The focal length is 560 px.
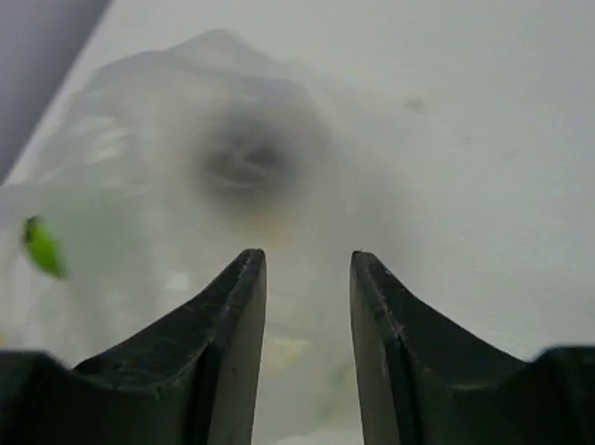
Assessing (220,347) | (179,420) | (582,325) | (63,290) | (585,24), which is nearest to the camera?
(179,420)

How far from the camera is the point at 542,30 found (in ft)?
1.426

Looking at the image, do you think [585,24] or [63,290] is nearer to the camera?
[585,24]

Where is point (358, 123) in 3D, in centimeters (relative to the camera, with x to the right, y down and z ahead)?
(5.2, -8.5, 47.4)

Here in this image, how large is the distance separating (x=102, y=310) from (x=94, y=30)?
46.8 cm

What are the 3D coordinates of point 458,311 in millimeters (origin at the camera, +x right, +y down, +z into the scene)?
(106, 58, 371)

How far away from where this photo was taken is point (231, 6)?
0.625m

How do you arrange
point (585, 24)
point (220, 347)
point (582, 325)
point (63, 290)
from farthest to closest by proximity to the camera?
point (63, 290)
point (585, 24)
point (582, 325)
point (220, 347)

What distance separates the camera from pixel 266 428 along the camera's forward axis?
1.297ft

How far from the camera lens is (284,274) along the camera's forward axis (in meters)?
0.441

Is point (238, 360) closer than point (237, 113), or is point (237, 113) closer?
point (238, 360)

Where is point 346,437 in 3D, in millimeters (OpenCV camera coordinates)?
(31, 137, 369)

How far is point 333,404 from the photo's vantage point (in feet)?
1.252

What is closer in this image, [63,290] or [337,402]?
[337,402]

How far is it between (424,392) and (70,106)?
2.320ft

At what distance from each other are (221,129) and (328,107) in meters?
0.112

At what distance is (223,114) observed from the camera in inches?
21.65

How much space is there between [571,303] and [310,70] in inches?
12.13

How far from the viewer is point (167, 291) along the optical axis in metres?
0.483

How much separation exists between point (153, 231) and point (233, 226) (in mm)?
85

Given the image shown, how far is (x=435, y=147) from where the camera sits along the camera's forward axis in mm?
432

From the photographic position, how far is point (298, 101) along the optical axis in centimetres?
51.5

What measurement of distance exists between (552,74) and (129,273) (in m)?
0.391
